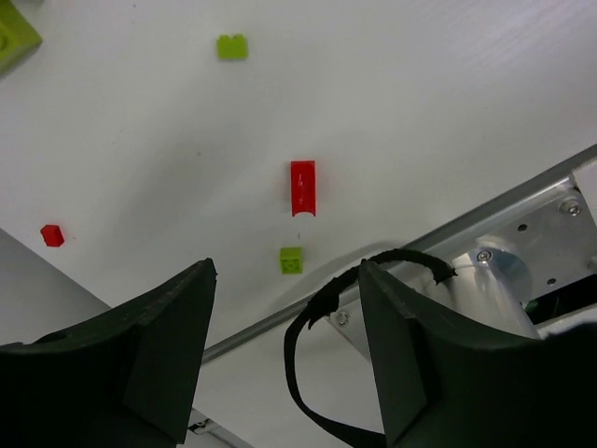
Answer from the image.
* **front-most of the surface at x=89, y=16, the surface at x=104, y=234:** The surface at x=89, y=16.
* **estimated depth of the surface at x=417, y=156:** 233 mm.
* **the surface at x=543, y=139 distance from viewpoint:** 223 mm.
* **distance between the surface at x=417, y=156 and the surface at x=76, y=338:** 210 mm.
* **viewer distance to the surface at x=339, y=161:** 238 mm.
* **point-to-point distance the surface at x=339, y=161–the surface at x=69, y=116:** 174 mm.
